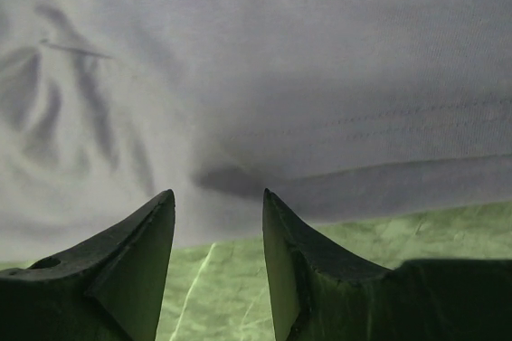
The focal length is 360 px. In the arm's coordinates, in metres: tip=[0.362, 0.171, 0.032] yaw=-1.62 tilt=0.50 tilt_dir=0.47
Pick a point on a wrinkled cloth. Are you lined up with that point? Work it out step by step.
Wrinkled cloth: pixel (329, 74)
Going straight down, the gripper lands at: (227, 183)
Error right in the picture ≈ 0.039 m
Error up in the picture ≈ 0.052 m
Picture right, in the arm's axes = (cos(yaw), sin(yaw)) = (cos(-1.62), sin(-1.62)) = (-0.049, -0.999)
Picture up, in the arm's axes = (-sin(yaw), cos(yaw)) = (0.999, -0.049)
Move = error right × picture right + error up × picture up = 0.039 × (-0.049, -0.999) + 0.052 × (0.999, -0.049) = (0.050, -0.042) m
Goal = tip + move = (0.362, 0.171) + (0.050, -0.042) = (0.412, 0.129) m
Length of the move = √(0.050² + (-0.042)²) = 0.065 m
Lined up (within 0.02 m)? 0.065 ≥ 0.02, so no
